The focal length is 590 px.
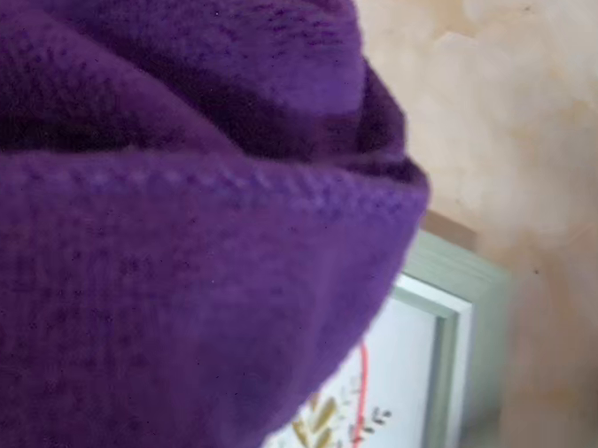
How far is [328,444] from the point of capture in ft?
0.753

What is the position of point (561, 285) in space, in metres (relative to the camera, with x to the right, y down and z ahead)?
(0.110, 0.022, 0.322)

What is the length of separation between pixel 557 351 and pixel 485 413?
63mm

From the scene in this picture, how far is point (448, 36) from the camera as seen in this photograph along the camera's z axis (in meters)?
0.283

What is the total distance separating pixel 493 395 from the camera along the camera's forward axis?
275mm

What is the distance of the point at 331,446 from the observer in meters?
0.231

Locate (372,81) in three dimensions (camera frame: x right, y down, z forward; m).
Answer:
(0.010, -0.020, 0.094)

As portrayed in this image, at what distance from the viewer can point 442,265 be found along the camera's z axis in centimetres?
26.5

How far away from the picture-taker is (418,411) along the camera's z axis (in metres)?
0.257

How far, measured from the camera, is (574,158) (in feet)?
1.099

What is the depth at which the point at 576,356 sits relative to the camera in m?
0.325
